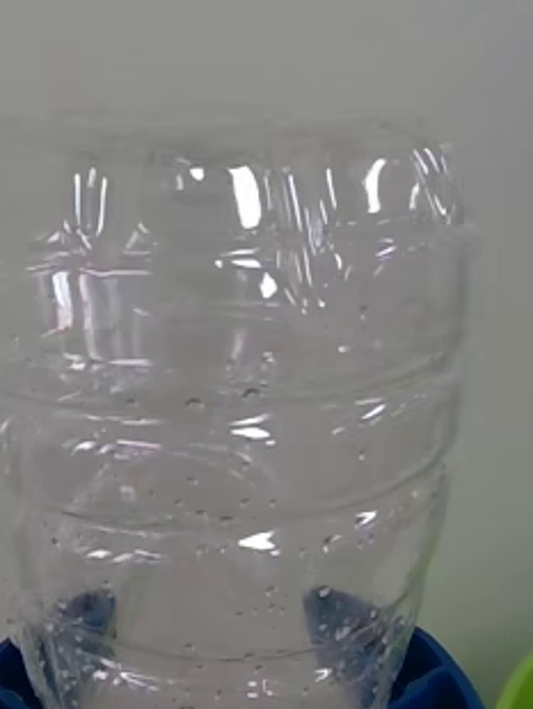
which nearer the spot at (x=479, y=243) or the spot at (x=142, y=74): spot at (x=142, y=74)
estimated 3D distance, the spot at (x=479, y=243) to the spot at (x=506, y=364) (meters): 0.059
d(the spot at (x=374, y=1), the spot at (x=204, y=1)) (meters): 0.061
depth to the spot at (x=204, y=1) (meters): 0.266
